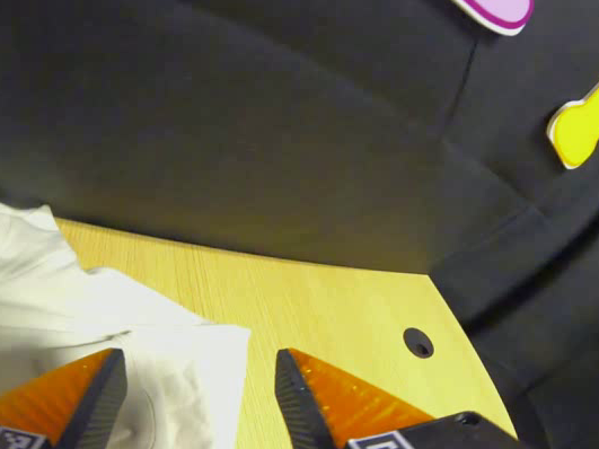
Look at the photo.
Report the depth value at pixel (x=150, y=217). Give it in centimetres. 27.7
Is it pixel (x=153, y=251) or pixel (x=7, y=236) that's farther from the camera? pixel (x=153, y=251)
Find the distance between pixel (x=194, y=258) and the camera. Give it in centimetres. 34.8
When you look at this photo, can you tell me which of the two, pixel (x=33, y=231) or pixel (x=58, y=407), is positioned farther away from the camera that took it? pixel (x=33, y=231)
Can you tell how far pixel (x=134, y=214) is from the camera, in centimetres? 27.0
